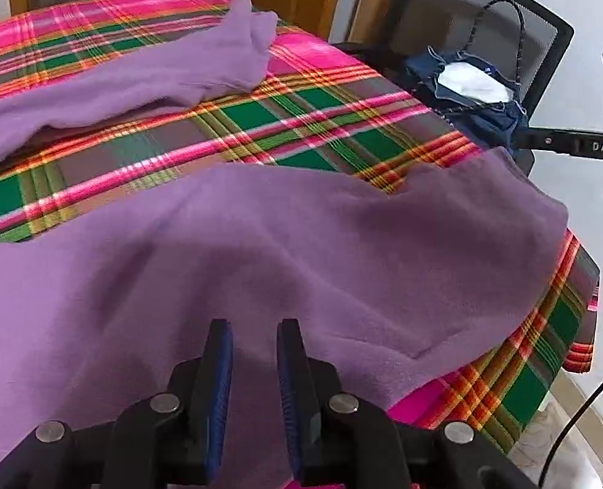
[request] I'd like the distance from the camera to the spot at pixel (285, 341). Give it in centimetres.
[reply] 10
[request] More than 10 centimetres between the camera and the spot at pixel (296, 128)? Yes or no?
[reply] Yes
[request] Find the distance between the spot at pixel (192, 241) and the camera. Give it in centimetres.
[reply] 17
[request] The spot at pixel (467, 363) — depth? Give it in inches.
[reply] 7
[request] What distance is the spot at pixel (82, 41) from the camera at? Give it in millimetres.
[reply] 344
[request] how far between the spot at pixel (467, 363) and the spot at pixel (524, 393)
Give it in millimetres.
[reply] 55
